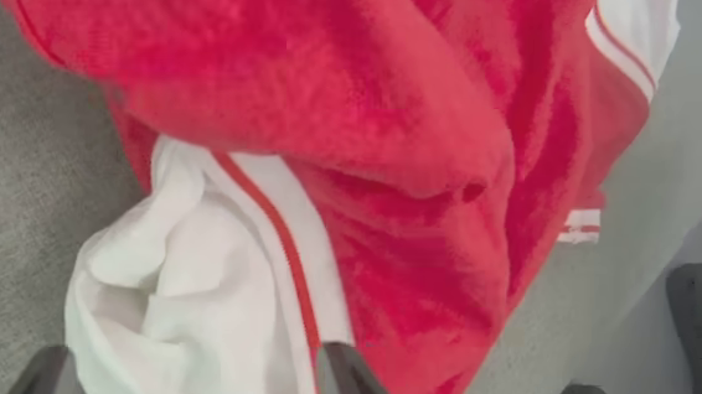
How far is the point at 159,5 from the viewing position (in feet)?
0.372

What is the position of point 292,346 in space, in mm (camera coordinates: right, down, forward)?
(-15, 40, 162)

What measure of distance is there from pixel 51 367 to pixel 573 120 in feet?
0.776

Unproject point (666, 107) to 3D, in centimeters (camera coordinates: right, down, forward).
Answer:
(19.0, -5.4, 43.0)

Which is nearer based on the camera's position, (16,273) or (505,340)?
(16,273)

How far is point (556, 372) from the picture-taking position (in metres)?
0.321

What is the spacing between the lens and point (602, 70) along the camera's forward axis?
0.327 m

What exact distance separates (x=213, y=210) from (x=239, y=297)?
24 mm

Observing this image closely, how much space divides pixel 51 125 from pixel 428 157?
0.106 metres

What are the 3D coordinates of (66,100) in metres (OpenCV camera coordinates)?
(-0.082, -0.029, 0.168)

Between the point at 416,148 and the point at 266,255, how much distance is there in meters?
0.053

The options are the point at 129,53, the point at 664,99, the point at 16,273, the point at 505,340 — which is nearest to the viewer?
the point at 129,53

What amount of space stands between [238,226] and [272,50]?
2.18 inches

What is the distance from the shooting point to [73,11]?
112 mm

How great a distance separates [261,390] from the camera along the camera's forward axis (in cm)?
15.8

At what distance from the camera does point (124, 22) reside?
4.47 inches

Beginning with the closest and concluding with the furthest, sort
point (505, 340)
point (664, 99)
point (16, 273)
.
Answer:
point (16, 273)
point (505, 340)
point (664, 99)

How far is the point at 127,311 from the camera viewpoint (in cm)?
15.2

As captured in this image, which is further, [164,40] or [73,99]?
[73,99]

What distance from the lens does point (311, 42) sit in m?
0.121

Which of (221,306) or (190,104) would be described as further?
(221,306)

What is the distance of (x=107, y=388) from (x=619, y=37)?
0.303 meters

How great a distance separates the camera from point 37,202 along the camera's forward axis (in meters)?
0.158
